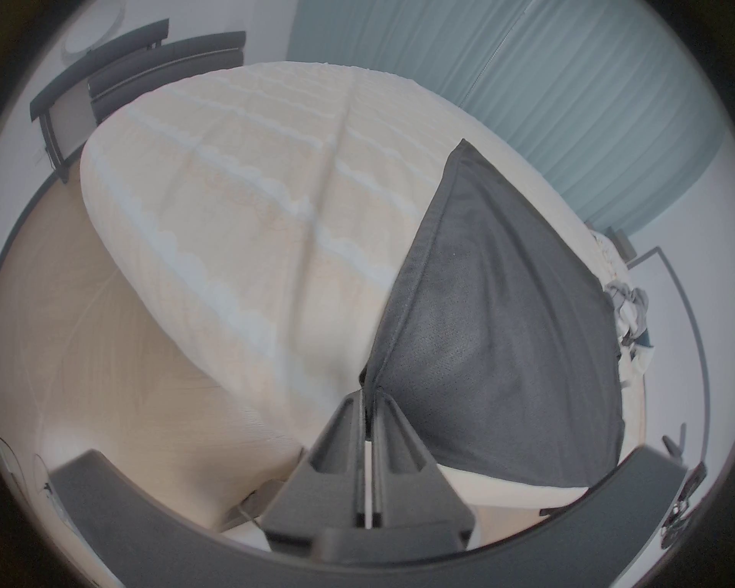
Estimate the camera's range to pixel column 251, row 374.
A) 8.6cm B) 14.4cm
A) 8.6cm
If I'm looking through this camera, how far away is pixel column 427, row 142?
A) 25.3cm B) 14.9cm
A) 25.3cm
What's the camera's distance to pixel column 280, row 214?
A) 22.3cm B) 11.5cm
B) 11.5cm
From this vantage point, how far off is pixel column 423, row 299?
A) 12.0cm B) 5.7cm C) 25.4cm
A) 12.0cm
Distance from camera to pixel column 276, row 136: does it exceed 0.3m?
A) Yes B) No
B) No
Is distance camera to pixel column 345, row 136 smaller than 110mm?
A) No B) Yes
A) No
